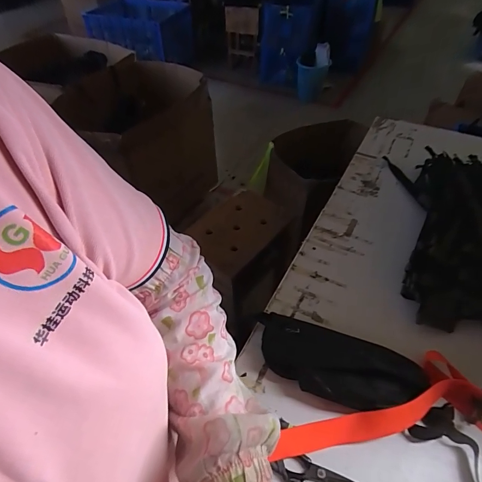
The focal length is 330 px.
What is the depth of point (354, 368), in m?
0.525
